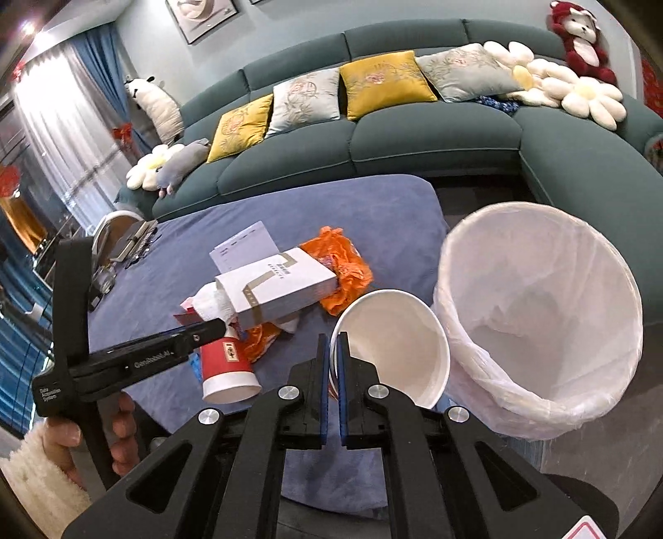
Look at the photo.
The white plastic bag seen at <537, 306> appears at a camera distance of 29.2 centimetres.
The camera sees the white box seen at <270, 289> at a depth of 31.9 centimetres.
